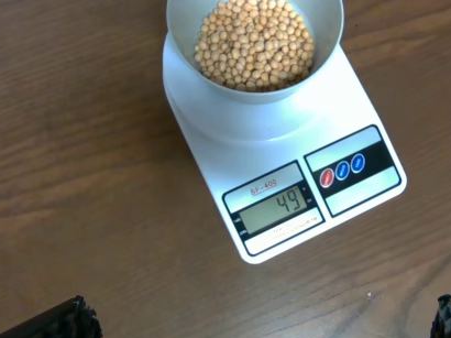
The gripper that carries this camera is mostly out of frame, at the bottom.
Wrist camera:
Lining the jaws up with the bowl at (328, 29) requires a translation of 45 mm to the right and 69 mm up.
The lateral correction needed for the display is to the right.
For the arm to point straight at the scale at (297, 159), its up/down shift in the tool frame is 26 mm down.
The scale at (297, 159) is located 206 mm from the end effector's fingertips.
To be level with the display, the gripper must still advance 185 mm.
